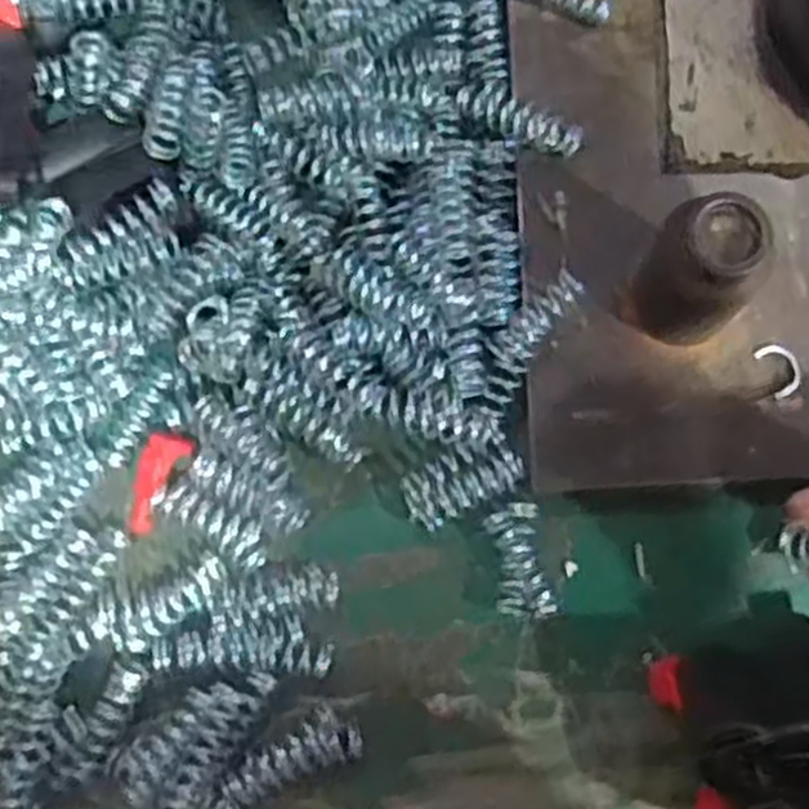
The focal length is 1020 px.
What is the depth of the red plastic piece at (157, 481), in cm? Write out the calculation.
Opposite edges: (185, 435), (130, 533)
Real span: about 4.3 cm
Apparent span = sqrt((185 - 130)^2 + (533 - 435)^2) = 112 px
Distance = focal length * real span / apparent span = 1020 * 4.3 / 112 = 39.2 cm
